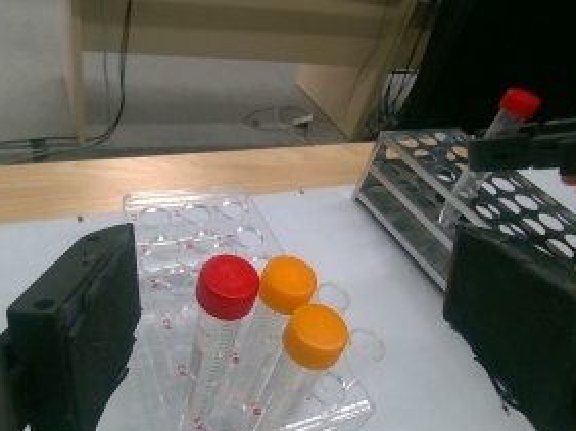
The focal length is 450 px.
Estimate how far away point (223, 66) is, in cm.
236.5
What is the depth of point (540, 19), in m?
1.14
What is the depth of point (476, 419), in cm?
27.9
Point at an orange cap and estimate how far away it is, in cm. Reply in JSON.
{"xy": [317, 331], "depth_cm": 14.9}
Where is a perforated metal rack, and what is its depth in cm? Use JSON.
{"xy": [417, 164], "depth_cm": 35.3}
